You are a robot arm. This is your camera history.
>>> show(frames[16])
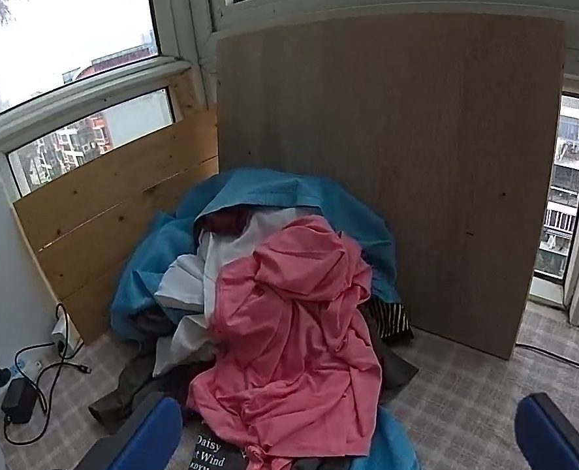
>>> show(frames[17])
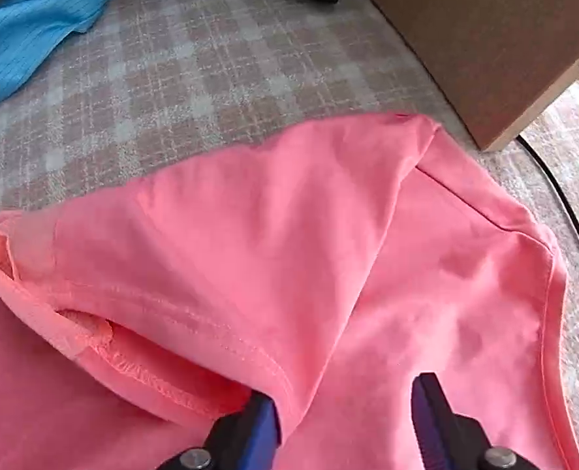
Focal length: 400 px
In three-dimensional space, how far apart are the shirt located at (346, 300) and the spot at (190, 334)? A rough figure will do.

60 mm

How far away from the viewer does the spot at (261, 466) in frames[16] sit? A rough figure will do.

370 mm

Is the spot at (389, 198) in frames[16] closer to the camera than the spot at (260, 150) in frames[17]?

no

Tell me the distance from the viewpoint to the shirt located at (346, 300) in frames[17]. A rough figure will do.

153 mm

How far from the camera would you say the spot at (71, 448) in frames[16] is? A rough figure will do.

452 mm

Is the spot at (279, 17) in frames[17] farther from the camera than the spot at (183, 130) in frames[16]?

no

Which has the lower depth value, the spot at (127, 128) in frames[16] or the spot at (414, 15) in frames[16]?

the spot at (414, 15) in frames[16]

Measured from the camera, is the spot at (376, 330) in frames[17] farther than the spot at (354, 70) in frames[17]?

no

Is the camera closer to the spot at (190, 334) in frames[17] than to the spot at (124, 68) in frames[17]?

yes

